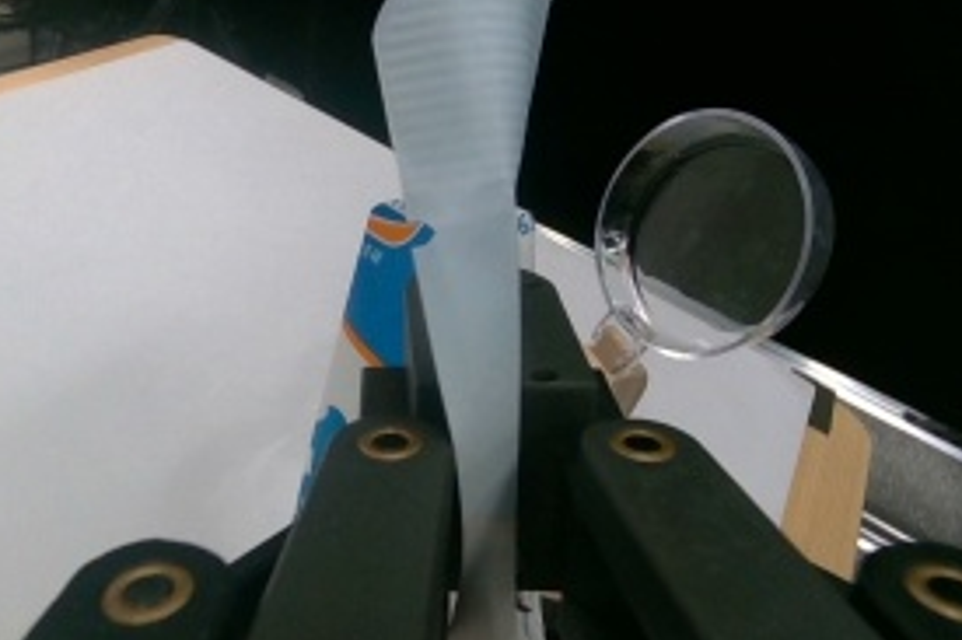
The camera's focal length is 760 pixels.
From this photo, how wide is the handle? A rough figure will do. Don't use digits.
Three inches.
